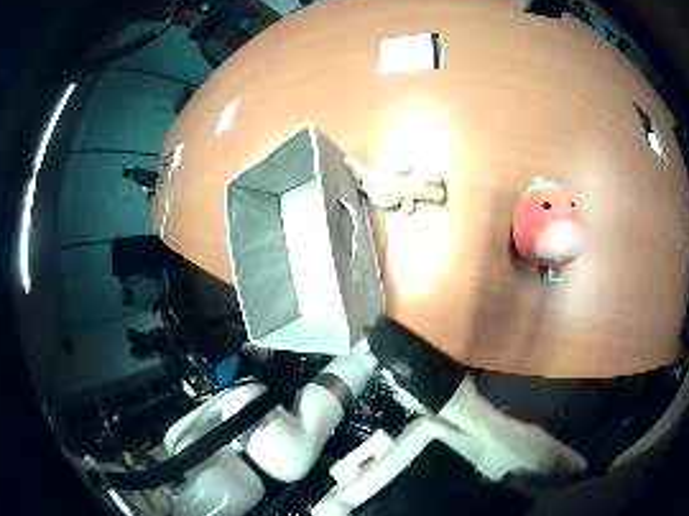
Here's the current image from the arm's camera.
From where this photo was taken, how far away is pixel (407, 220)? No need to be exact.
348 mm
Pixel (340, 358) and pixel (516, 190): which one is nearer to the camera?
pixel (516, 190)
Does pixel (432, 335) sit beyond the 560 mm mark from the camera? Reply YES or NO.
NO
